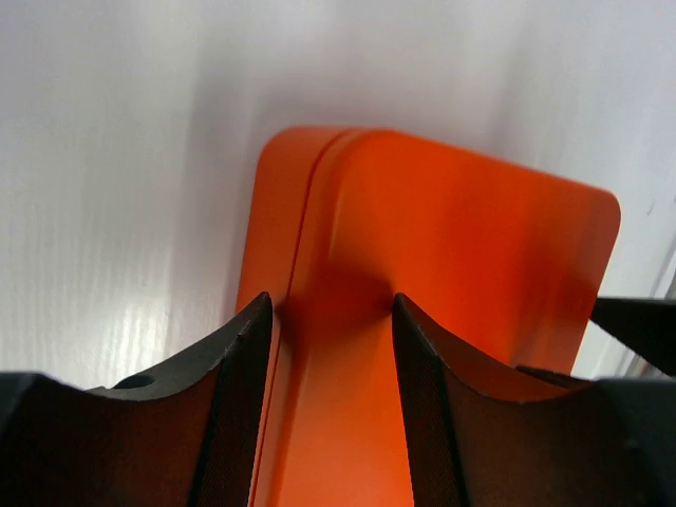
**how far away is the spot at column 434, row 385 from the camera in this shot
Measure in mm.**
Approximately 87 mm.

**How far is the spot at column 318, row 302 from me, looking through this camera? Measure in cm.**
I'd say 12.8 cm.

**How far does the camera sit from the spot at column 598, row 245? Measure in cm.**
Approximately 20.4 cm.

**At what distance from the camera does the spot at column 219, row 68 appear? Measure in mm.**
Looks like 156 mm.

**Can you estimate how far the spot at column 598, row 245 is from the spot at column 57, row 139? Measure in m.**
Approximately 0.235 m.

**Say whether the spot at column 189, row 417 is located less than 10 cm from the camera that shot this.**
yes

